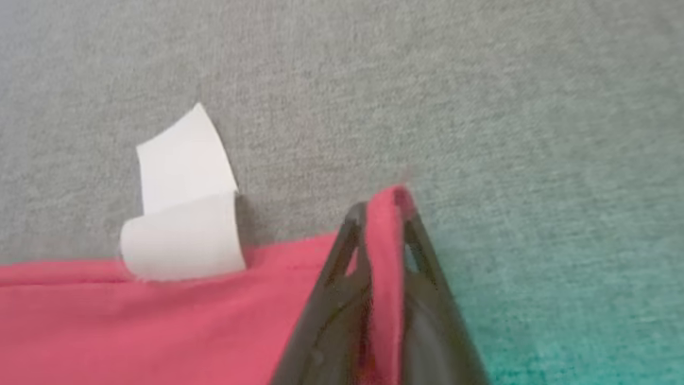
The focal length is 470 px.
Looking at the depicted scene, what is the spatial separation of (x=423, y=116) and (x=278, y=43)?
59mm

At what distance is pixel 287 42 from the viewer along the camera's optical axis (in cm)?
15.2

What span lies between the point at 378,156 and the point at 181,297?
0.060 meters

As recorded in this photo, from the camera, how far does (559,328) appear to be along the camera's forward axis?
0.092 m

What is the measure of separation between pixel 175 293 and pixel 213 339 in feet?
0.057

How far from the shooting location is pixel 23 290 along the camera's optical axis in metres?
0.133

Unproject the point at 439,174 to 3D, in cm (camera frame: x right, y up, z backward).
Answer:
(2.4, 0.5, -11.5)

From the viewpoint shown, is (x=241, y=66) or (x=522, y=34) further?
(x=241, y=66)

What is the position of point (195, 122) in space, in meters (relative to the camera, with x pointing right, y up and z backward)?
(-0.045, 0.022, -0.147)

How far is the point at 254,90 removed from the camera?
0.146 metres

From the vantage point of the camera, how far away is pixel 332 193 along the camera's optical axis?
0.121 m

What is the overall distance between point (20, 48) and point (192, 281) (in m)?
0.155

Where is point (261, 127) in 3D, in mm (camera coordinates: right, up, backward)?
(-24, 19, -138)

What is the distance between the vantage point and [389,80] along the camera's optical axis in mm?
132

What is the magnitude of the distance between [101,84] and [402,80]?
0.364 ft

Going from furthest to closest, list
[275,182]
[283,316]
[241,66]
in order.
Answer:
1. [241,66]
2. [275,182]
3. [283,316]

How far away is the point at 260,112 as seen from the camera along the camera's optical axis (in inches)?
5.57

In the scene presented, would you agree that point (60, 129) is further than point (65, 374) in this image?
Yes

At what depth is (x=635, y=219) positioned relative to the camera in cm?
9.6

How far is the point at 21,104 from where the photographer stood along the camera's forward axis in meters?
0.181

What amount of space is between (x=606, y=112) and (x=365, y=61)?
0.221ft

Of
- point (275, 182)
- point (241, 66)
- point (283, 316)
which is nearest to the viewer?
point (283, 316)
